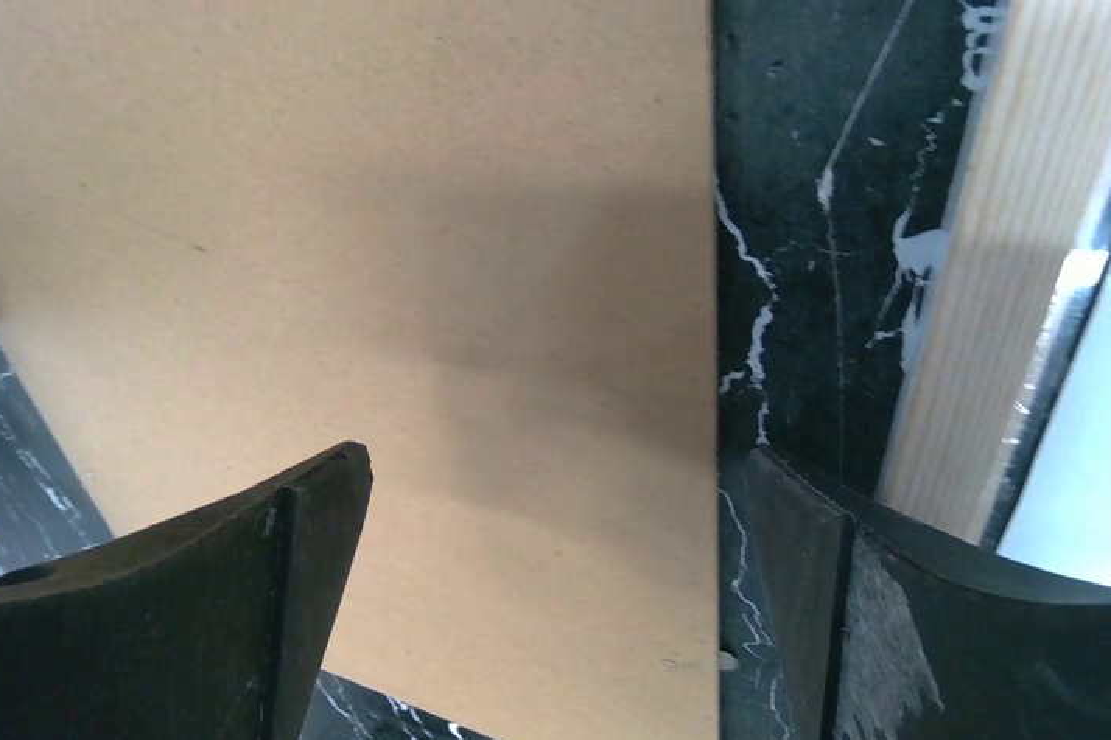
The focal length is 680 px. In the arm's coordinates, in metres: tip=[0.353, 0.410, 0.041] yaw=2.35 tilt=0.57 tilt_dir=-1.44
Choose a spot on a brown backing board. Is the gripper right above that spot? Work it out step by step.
Brown backing board: pixel (364, 233)
Going straight down, the gripper lands at: (594, 413)
Error right in the picture ≈ -0.062 m
Error up in the picture ≈ 0.037 m
Picture right, in the arm's axes = (cos(yaw), sin(yaw)) = (cos(2.35), sin(2.35)) = (-0.703, 0.711)
Picture up, in the arm's axes = (-sin(yaw), cos(yaw)) = (-0.711, -0.703)
Move = error right * picture right + error up * picture up = -0.062 * (-0.703, 0.711) + 0.037 * (-0.711, -0.703) = (0.017, -0.070) m
Goal = tip + move = (0.353, 0.410) + (0.017, -0.070) = (0.370, 0.340) m
Length of the move = sqrt(0.017^2 + (-0.070)^2) = 0.072 m
Lined up (within 0.02 m)? 0.072 >= 0.02, so no
